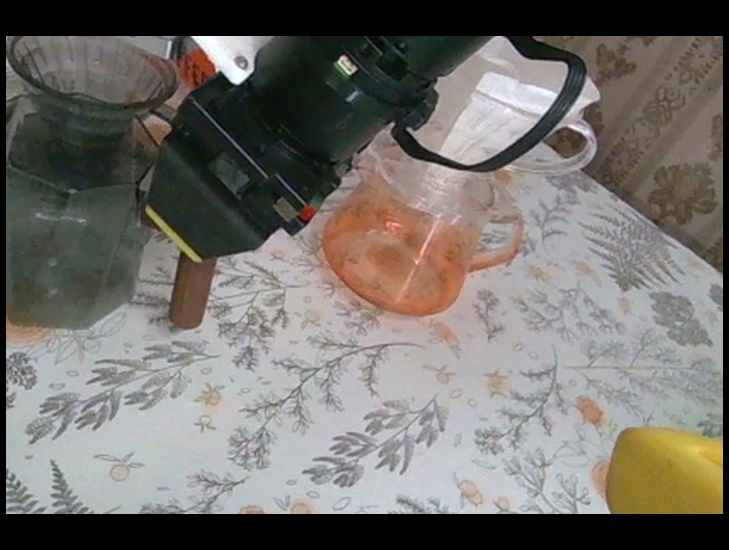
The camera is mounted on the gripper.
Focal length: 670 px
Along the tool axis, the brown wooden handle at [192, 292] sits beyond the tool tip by 0.236 metres.
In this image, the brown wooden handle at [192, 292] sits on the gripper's left.
